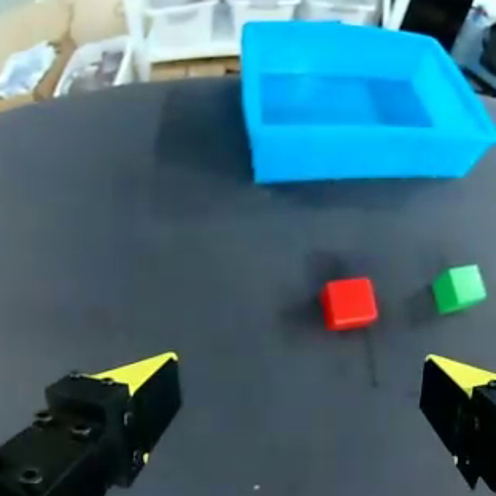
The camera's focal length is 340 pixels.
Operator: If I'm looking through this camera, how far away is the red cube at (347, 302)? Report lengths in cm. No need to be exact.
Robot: 22 centimeters
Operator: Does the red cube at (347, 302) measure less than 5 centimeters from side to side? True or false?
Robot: True
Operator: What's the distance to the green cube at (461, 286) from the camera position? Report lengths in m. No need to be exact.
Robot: 0.24 meters
